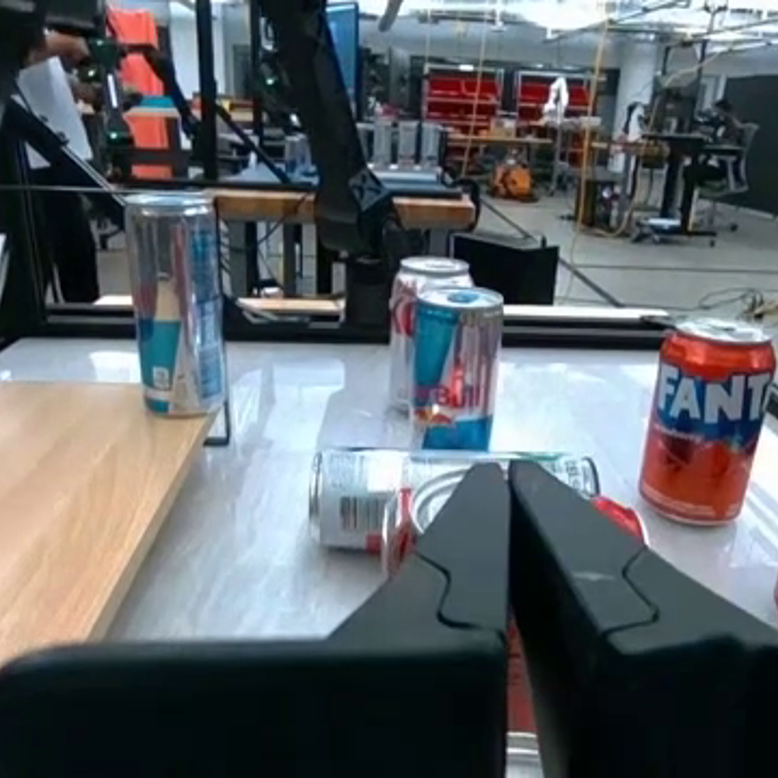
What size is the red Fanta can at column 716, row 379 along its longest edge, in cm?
12.7 cm
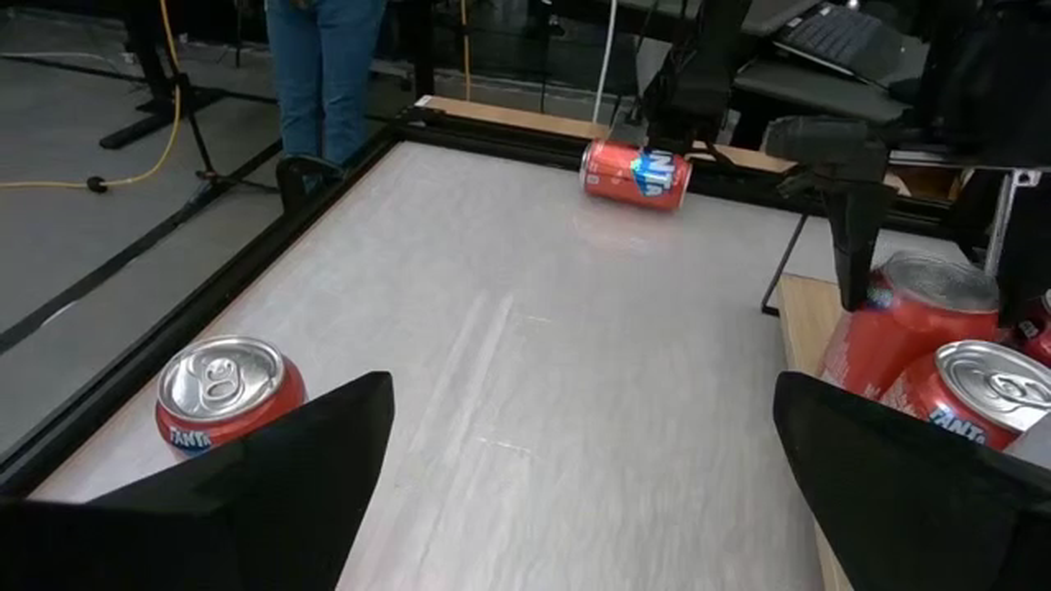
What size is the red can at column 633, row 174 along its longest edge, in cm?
12.1 cm
